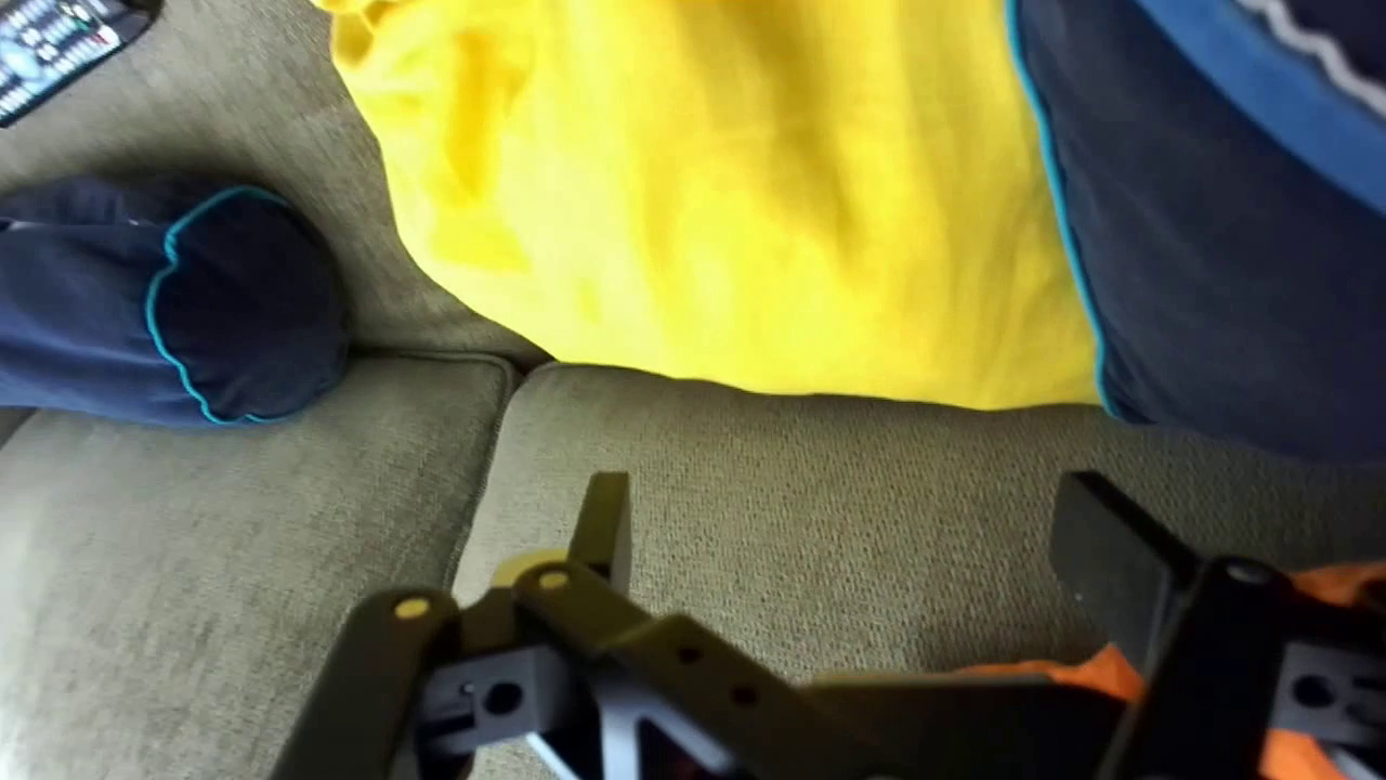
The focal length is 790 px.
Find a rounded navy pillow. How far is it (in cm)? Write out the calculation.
Pixel: (248, 303)
Edges: (176, 172), (176, 426)
Apparent span = 426 - 172 = 254 px
Actual span ≈ 16.9 cm
Depth = focal length * actual span / apparent span = 790 * 16.9 / 254 = 52.6 cm
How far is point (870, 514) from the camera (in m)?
0.37
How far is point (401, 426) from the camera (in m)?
0.56
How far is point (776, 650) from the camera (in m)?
0.36
